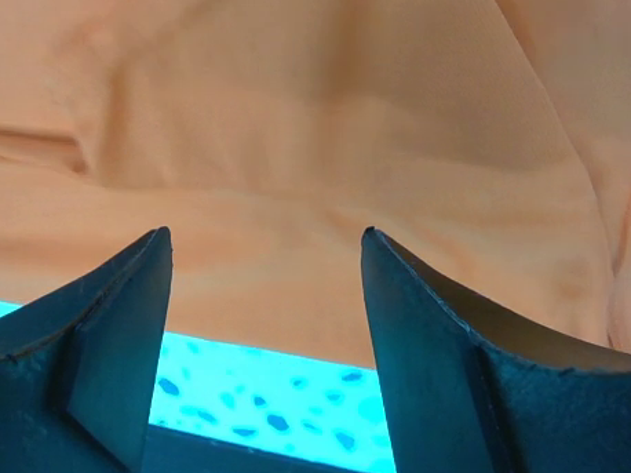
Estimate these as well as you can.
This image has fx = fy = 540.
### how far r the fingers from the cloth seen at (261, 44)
0.071 m

